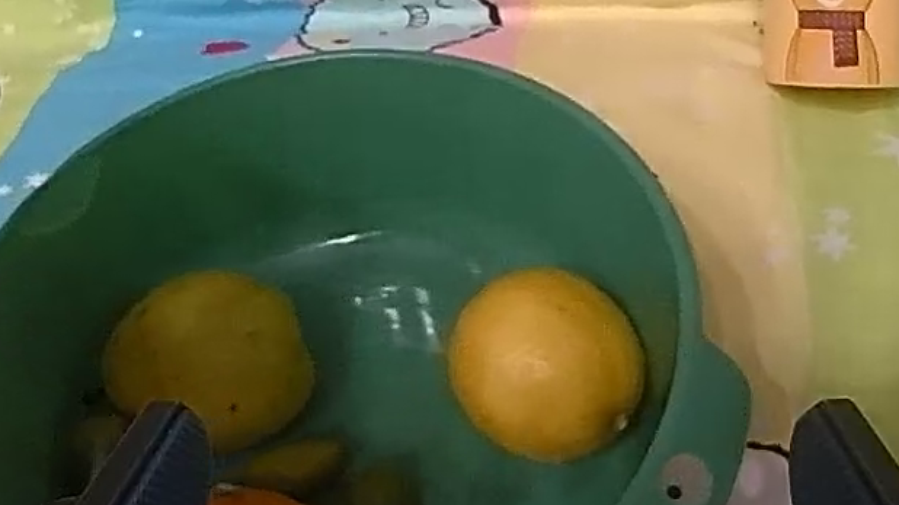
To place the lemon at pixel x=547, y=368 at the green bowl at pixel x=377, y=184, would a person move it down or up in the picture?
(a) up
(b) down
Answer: a
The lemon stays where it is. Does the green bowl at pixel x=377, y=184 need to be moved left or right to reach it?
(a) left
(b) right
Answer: b
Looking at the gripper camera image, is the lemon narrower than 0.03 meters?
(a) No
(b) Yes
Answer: a
